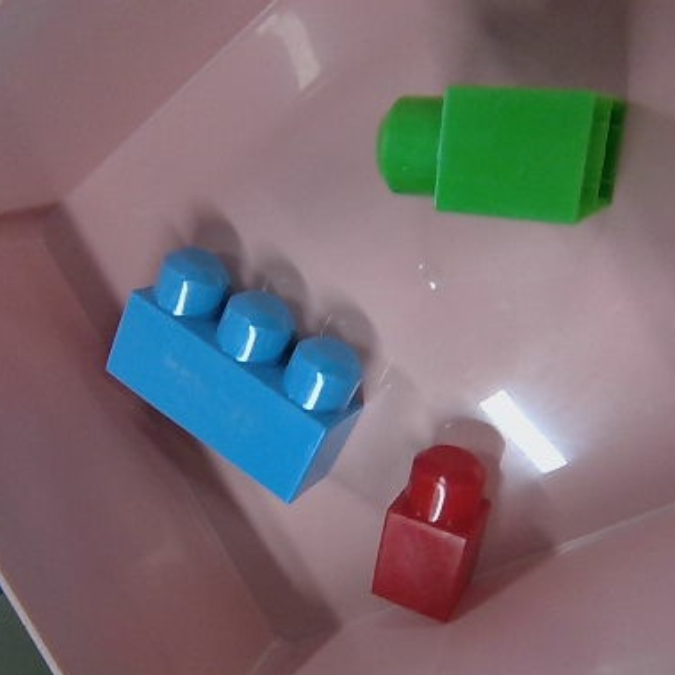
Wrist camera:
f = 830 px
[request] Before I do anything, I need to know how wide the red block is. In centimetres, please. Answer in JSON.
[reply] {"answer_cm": 3.5}
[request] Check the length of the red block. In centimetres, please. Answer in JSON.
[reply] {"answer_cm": 6.2}
